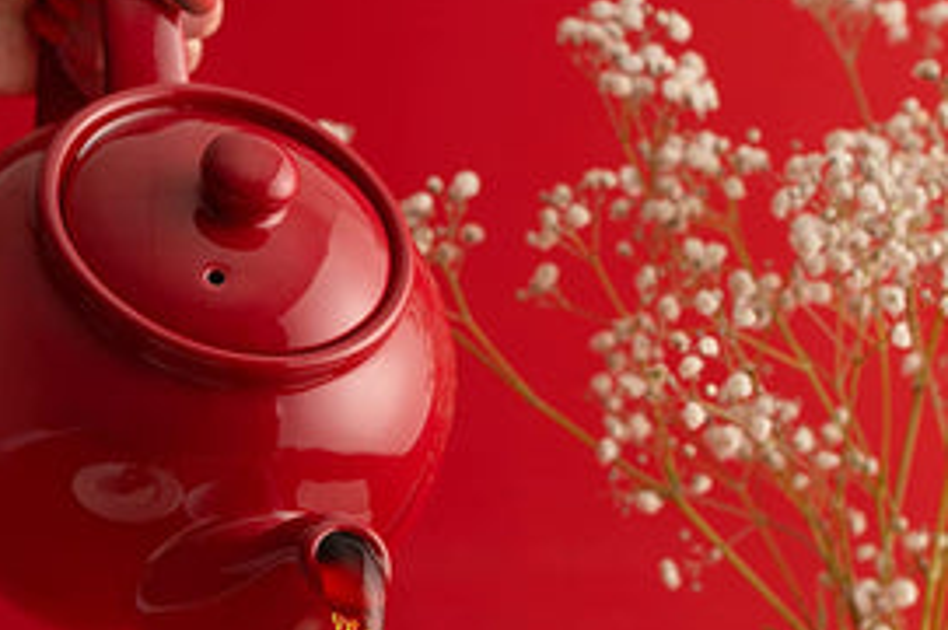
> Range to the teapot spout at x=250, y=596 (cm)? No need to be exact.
100 centimeters
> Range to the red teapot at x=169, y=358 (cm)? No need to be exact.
101 centimeters
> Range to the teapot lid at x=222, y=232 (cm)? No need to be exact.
102 centimeters
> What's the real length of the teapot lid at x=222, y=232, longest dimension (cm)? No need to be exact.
10 centimeters
